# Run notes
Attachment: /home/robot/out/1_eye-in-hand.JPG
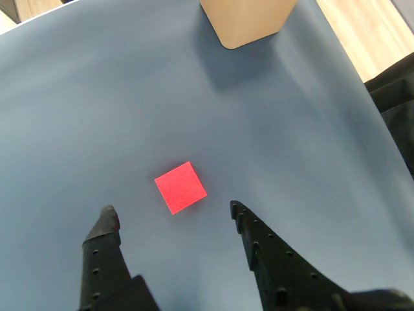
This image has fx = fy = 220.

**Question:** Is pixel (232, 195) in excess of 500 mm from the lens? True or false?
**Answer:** false

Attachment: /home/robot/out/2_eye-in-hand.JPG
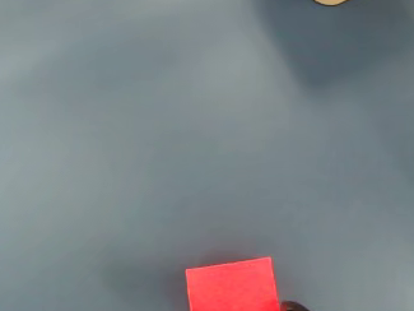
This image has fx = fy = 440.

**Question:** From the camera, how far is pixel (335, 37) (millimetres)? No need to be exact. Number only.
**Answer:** 232

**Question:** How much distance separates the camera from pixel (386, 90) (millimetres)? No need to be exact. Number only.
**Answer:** 220

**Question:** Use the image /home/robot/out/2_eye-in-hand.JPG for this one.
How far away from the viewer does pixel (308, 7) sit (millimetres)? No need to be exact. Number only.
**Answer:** 240

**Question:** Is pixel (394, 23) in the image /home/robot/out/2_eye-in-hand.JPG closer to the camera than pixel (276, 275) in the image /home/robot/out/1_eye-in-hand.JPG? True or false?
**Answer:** false

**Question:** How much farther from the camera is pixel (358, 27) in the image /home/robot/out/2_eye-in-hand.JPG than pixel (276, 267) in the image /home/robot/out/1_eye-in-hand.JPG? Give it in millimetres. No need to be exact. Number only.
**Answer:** 150

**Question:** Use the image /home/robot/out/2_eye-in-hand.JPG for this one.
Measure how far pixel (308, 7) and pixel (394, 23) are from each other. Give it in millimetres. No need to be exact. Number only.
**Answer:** 44

